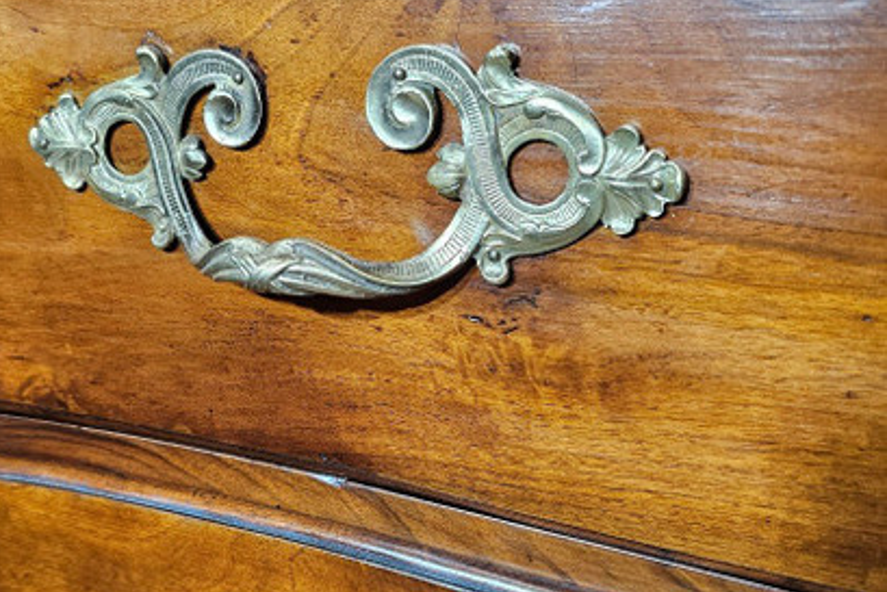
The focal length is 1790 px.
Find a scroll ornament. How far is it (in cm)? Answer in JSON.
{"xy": [400, 122], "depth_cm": 45.9}
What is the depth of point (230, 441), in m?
0.52
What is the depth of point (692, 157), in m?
0.43
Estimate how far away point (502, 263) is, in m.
0.46
